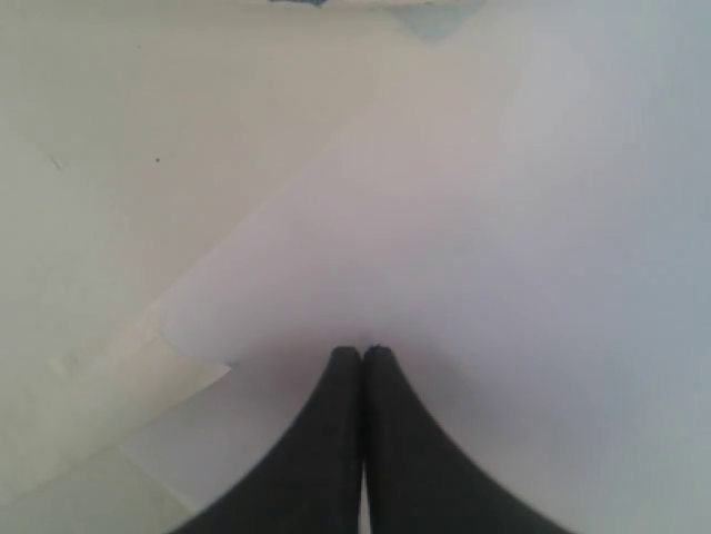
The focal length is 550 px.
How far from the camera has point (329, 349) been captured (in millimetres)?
135

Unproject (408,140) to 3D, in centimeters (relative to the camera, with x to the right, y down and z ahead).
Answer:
(1.6, -3.0, 16.1)

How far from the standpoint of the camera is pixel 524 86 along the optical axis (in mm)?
181

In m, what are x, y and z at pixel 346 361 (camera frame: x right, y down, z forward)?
(-0.001, 0.023, 0.106)

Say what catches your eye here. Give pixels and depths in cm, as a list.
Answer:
- paper (499, 224): 16.3 cm

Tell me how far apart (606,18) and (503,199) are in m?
0.092

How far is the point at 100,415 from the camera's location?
0.114 metres

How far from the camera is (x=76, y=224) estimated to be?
12.3cm

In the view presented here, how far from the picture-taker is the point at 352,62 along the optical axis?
162 mm

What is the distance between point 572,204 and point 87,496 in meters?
0.152

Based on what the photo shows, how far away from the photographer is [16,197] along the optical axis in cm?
12.0

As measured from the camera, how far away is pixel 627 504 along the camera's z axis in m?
0.151

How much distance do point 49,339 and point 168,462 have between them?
0.035 metres

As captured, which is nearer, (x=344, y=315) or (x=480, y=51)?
(x=344, y=315)

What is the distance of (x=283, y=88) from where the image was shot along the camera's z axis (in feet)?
0.496

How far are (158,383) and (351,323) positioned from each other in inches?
1.86

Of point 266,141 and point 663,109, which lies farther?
point 663,109
